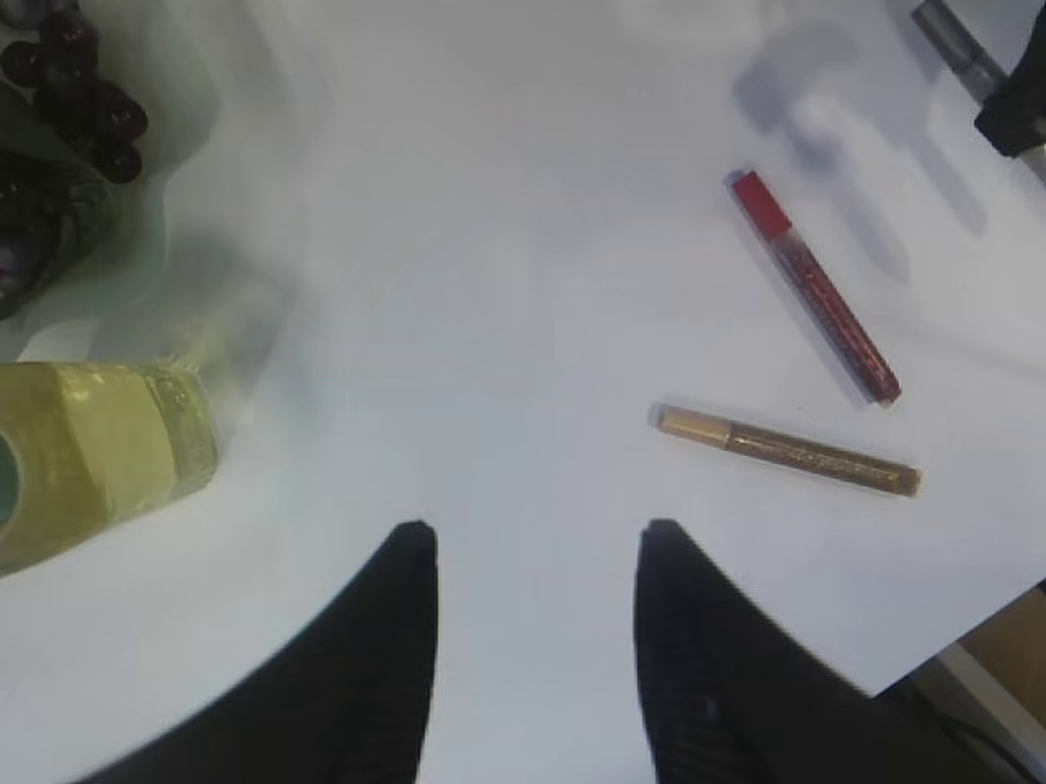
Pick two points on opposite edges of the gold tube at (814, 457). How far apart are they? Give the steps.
True size ≈ 12.7 cm
Endpoints: (659, 417), (918, 484)
Size in the image = sqrt((918 - 659)^2 + (484 - 417)^2) = 268 px
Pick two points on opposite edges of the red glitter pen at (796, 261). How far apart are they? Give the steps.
True size ≈ 12.9 cm
Endpoints: (739, 176), (891, 401)
Size in the image = sqrt((891 - 739)^2 + (401 - 176)^2) = 272 px
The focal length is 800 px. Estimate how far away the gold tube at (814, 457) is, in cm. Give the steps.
Distance from the camera = focal length * true size / size in the image = 800 * 12.7 / 268 = 37.9 cm
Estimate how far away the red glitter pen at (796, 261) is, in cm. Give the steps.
Distance from the camera = focal length * true size / size in the image = 800 * 12.9 / 272 = 37.9 cm
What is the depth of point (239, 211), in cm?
37.1
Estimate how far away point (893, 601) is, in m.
0.394
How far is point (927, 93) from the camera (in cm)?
40.0
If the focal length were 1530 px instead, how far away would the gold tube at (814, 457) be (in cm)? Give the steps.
Distance from the camera = focal length * true size / size in the image = 1530 * 12.7 / 268 = 72.5 cm
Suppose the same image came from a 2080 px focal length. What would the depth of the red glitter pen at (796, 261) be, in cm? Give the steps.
Distance from the camera = focal length * true size / size in the image = 2080 * 12.9 / 272 = 98.6 cm
